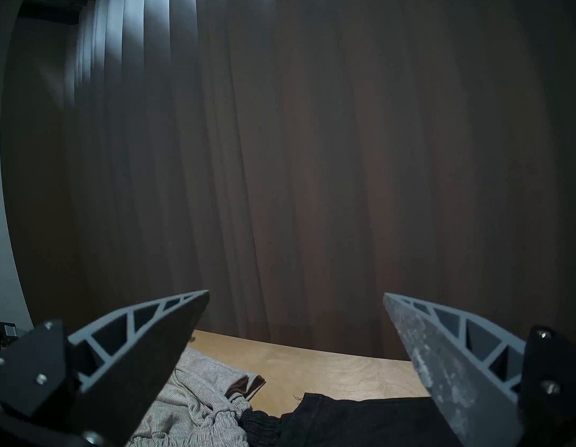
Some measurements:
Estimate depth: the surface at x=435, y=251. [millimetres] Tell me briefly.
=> Depth: 754 millimetres.
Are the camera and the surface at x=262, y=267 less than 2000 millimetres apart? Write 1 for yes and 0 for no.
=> 1
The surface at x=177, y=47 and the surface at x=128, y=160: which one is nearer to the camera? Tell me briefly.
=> Should be the surface at x=177, y=47.
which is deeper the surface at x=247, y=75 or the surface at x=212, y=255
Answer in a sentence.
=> The surface at x=212, y=255 is the farther one.
